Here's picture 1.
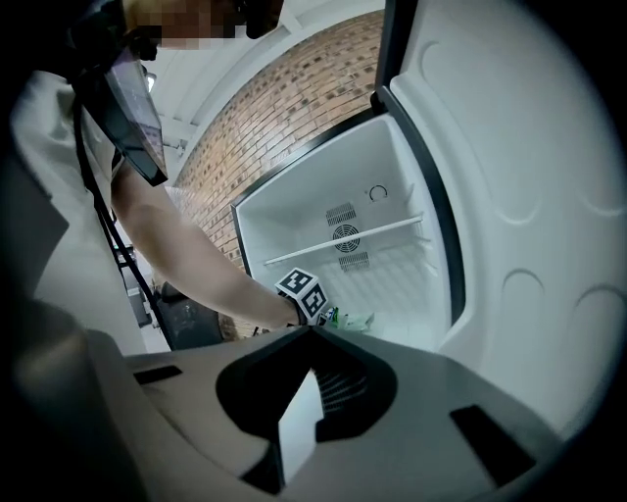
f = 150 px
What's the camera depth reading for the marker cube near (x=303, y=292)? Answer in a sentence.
Looking through the camera, the marker cube near (x=303, y=292) is about 23.5 centimeters away.

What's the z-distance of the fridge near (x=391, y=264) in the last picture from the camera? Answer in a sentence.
Judging by eye, the fridge near (x=391, y=264) in the last picture is 35.6 centimeters from the camera.

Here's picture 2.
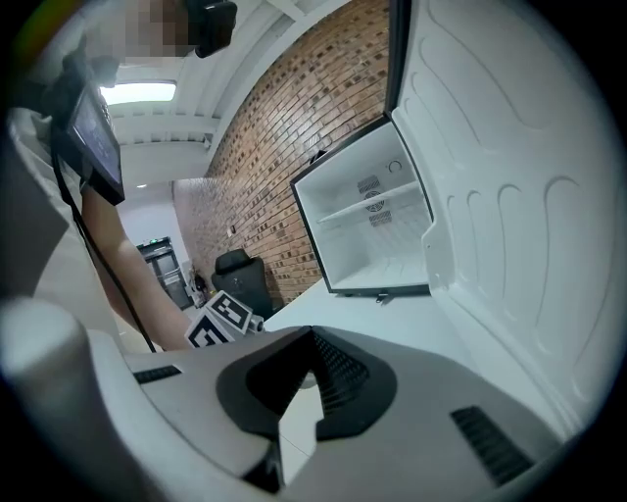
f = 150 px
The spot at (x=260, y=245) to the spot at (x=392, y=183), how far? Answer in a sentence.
The spot at (x=260, y=245) and the spot at (x=392, y=183) are 115.0 centimeters apart.

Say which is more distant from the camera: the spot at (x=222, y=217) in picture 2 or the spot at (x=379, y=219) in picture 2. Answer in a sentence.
Measured from the camera, the farther of the spot at (x=222, y=217) in picture 2 and the spot at (x=379, y=219) in picture 2 is the spot at (x=222, y=217) in picture 2.

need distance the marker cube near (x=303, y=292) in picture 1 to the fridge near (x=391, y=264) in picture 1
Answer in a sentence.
The segment joining the marker cube near (x=303, y=292) in picture 1 and the fridge near (x=391, y=264) in picture 1 has a length of 25.7 centimeters.

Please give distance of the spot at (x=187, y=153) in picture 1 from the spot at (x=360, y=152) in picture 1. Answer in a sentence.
Between the spot at (x=187, y=153) in picture 1 and the spot at (x=360, y=152) in picture 1, the distance is 208.8 centimeters.

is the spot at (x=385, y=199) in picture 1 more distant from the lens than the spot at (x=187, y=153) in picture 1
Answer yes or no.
no

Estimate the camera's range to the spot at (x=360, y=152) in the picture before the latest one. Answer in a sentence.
The camera depth at the spot at (x=360, y=152) in the picture before the latest one is 22.6 centimeters.

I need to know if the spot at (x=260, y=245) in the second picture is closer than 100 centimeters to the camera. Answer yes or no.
no

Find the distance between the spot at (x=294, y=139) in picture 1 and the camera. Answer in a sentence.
The camera sees the spot at (x=294, y=139) in picture 1 at a depth of 60.8 centimeters.

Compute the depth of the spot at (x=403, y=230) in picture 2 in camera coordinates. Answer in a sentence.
Judging by eye, the spot at (x=403, y=230) in picture 2 is 44.0 centimeters from the camera.

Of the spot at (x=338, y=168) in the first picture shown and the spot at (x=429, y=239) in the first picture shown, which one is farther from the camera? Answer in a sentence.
Between the spot at (x=429, y=239) in the first picture shown and the spot at (x=338, y=168) in the first picture shown, the greater distance from the camera belongs to the spot at (x=338, y=168) in the first picture shown.

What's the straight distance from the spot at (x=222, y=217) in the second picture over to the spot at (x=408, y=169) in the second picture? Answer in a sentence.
The direct distance between the spot at (x=222, y=217) in the second picture and the spot at (x=408, y=169) in the second picture works out to 190.8 centimeters.

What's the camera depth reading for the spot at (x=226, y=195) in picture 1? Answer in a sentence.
The spot at (x=226, y=195) in picture 1 lies at roughly 91.2 centimeters from the camera.

